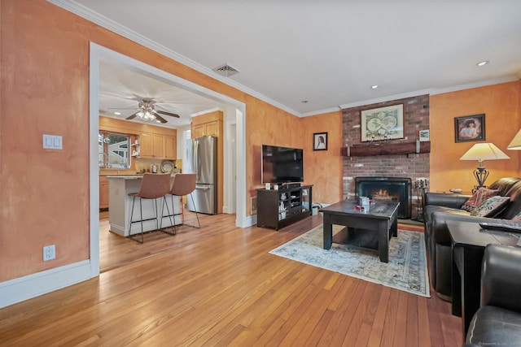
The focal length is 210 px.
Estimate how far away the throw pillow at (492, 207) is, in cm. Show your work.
Edge pixels: (471, 214), (509, 197)
True size ~ 38.9 cm
Apparent size = sqrt((509 - 471)**2 + (214 - 197)**2) = 42 px
Depth = focal length * true size / apparent size = 210 * 38.9 / 42 = 194.5 cm
